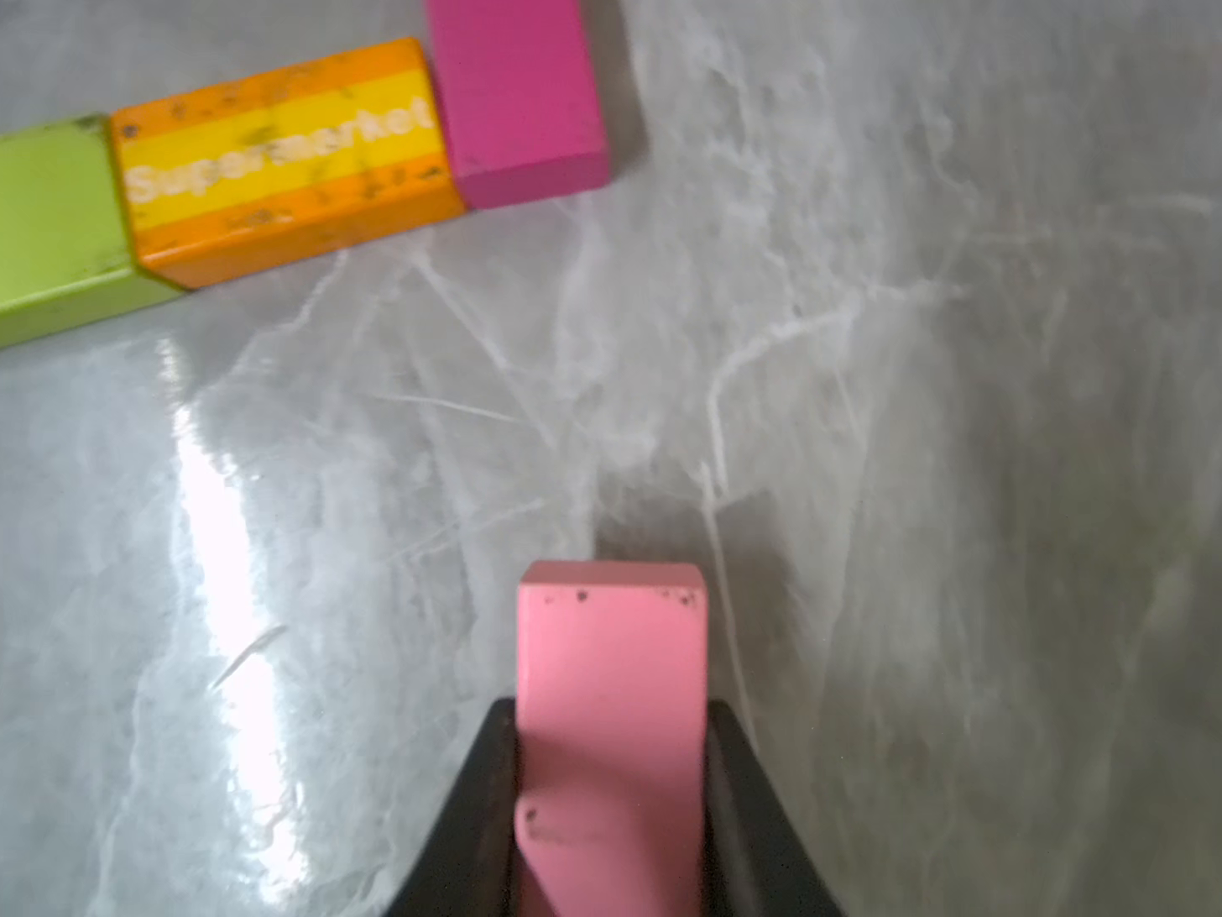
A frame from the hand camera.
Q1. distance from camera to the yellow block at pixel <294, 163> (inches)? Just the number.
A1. 4.1

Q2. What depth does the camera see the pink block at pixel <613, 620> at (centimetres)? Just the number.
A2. 8.4

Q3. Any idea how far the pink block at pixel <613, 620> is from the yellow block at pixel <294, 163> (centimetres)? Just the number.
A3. 9.4

